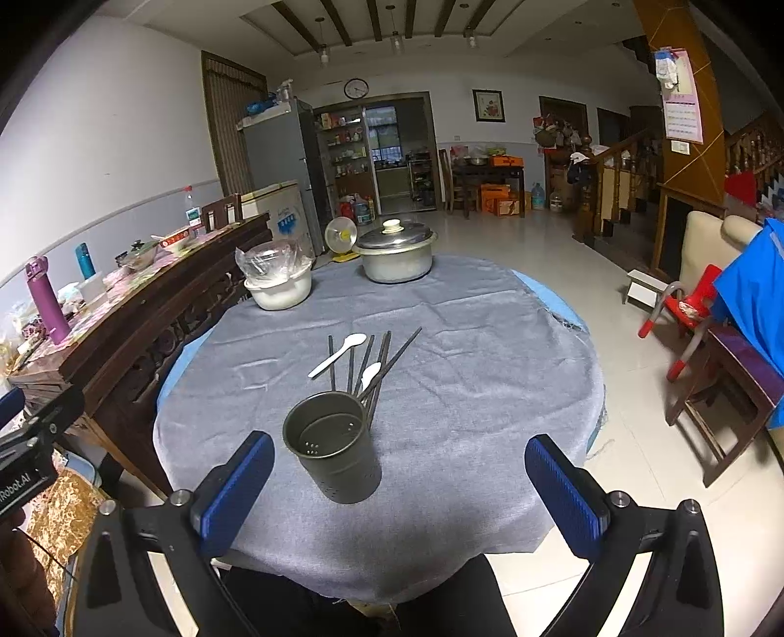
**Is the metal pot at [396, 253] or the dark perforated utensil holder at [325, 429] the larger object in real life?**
the metal pot

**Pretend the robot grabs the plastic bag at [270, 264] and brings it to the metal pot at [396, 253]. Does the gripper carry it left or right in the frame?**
right

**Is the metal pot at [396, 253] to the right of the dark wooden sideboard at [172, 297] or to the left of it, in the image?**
right

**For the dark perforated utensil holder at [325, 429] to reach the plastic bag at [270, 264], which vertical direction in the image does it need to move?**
up

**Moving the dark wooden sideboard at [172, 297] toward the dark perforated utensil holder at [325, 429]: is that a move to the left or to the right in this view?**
right

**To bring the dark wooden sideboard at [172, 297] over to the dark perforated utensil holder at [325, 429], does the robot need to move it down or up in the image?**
down

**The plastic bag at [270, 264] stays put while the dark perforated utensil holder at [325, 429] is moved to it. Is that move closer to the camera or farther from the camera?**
farther

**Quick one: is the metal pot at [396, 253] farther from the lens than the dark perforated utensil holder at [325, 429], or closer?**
farther

